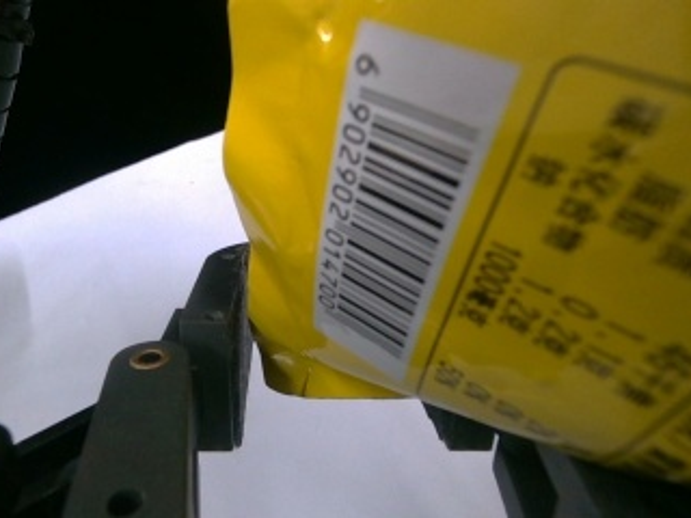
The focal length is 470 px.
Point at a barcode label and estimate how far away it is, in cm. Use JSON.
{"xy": [428, 91], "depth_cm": 4.7}
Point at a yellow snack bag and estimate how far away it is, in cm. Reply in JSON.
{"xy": [489, 147], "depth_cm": 4.6}
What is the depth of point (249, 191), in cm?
6.9
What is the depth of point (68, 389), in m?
0.245
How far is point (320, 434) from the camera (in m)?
0.205
